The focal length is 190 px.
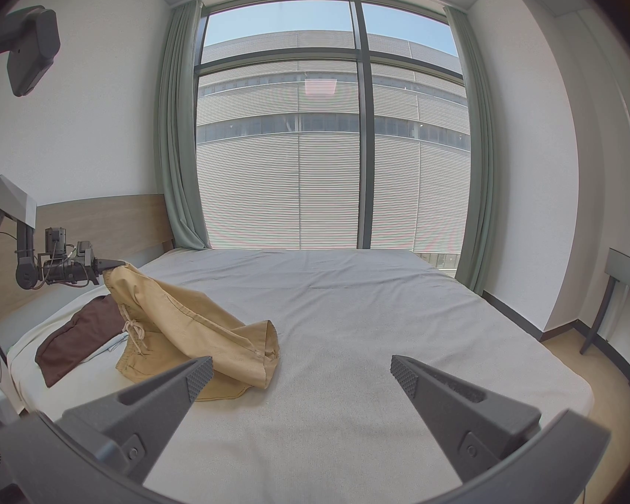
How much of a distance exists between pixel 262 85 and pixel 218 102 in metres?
0.393

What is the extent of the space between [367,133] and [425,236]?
3.092ft

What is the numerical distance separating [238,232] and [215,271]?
2.035 feet

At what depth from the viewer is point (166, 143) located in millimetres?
1129

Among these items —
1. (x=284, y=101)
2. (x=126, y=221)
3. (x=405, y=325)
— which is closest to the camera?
(x=405, y=325)

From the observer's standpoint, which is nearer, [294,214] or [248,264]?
[248,264]

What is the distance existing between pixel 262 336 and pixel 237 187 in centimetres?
132.5

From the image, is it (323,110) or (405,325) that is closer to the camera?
(405,325)

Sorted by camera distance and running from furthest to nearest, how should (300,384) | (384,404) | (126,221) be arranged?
(126,221) → (300,384) → (384,404)

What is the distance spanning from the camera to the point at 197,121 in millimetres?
1279

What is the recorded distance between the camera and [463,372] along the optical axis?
0.337m

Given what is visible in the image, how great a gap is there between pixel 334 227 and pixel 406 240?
1.964ft

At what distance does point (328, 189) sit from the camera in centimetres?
150.5

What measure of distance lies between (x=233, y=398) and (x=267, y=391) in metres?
0.072

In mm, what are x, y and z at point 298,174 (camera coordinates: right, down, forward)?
(-128, -608, 1459)

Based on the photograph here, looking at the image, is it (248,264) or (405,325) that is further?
(248,264)

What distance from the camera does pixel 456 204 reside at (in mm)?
1434

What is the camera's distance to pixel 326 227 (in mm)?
1570

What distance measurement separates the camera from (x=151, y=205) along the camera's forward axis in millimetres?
1147

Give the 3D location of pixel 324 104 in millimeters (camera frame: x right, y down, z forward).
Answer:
(92, -1192, 1340)

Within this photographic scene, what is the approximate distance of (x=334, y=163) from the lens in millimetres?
1460

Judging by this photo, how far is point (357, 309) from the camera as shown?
25.35 inches

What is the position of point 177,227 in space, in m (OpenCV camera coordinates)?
(-1.078, -0.201, 1.291)
